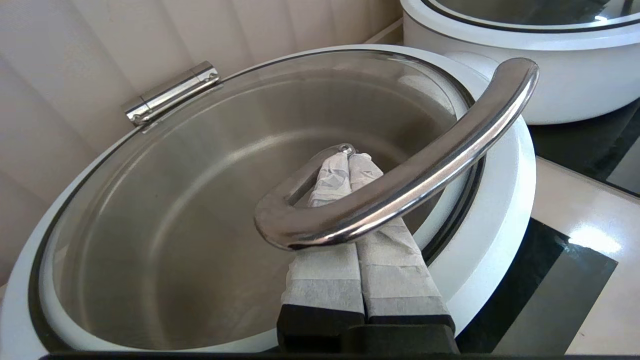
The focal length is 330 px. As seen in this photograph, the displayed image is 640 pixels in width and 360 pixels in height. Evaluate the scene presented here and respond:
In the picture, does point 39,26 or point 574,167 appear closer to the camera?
point 39,26

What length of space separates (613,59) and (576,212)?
0.156 m

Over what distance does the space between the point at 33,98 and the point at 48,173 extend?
0.264 feet

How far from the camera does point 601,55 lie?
31.2cm

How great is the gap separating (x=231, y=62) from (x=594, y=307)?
44.9cm

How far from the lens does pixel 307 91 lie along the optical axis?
0.335 meters

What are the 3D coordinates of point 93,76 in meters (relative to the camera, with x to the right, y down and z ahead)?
(-0.221, -0.105, 0.312)

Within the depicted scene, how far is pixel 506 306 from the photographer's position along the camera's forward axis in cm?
29.1

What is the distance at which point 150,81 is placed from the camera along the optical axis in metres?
0.350

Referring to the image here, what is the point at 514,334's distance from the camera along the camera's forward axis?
27.6cm

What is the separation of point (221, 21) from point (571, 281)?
443 mm

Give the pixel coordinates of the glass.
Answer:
(175, 210)

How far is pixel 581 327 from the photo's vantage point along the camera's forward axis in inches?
10.87

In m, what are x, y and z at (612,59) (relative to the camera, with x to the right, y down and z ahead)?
(0.284, -0.123, 0.316)

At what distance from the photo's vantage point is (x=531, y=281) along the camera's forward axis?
11.91 inches

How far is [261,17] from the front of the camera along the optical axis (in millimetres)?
393
